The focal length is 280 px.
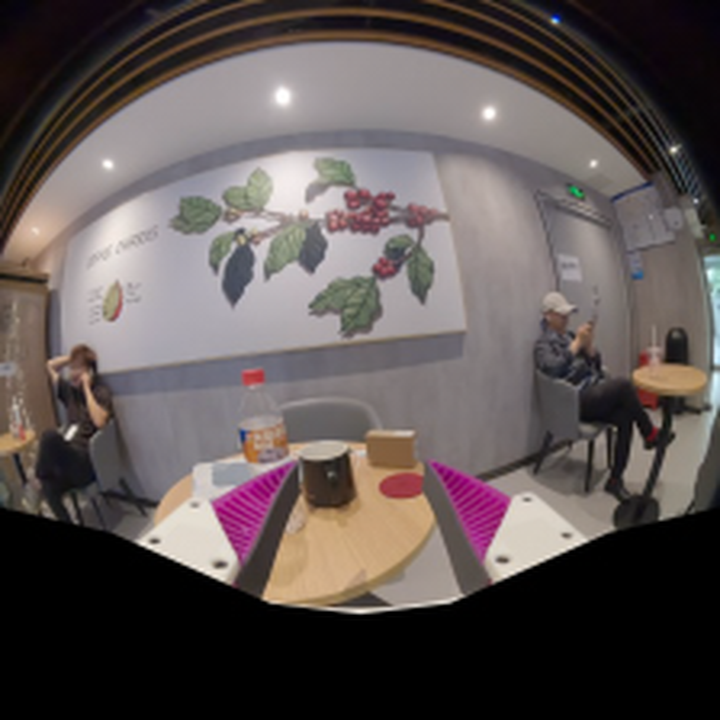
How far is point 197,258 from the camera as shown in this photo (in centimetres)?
132.3

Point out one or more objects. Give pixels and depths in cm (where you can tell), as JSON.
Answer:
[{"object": "person", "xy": [72, 422]}, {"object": "bottle", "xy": [265, 416], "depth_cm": 38.5}, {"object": "dark cup", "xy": [326, 477], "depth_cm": 41.2}, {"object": "grey chair", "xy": [329, 416], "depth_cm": 131.2}, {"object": "round wooden table", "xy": [348, 548], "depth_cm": 30.8}]

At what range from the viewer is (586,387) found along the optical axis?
3.825ft

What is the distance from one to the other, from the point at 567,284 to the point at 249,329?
7.482ft

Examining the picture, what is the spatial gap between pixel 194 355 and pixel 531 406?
2.161m

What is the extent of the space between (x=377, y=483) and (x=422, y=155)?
1.914 metres

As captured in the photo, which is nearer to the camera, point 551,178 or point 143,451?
point 143,451

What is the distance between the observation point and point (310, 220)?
55.22 inches

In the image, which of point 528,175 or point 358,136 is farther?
point 528,175

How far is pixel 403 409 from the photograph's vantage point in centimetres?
154.1

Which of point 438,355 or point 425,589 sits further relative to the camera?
point 438,355

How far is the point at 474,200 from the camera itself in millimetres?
1570

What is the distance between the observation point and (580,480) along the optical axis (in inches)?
50.09

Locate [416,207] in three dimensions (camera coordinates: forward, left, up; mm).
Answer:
(1484, -334, 903)

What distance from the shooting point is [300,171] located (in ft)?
4.528

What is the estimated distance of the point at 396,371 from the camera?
1529 millimetres

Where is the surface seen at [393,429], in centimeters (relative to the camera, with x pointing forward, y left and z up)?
(153.6, -18.8, -39.4)

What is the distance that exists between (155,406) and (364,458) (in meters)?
1.458
